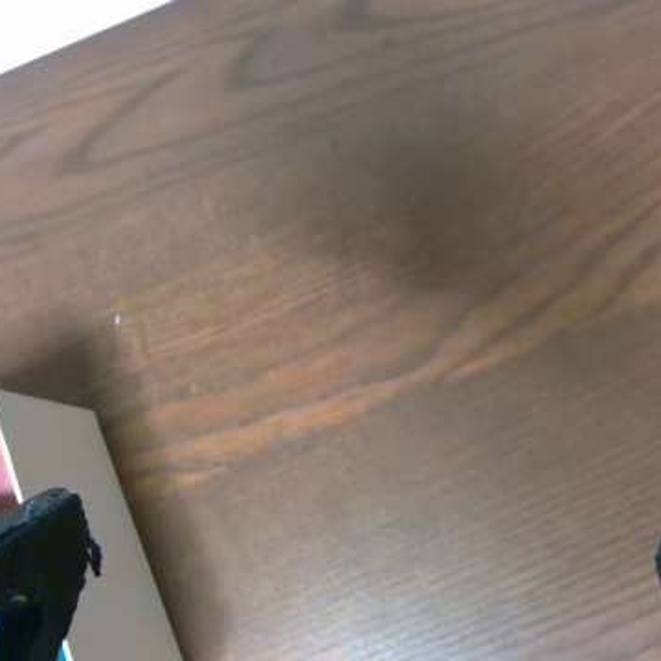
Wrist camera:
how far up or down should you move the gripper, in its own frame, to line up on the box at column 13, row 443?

Down by 9.5 cm

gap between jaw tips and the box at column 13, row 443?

About 25.0 cm

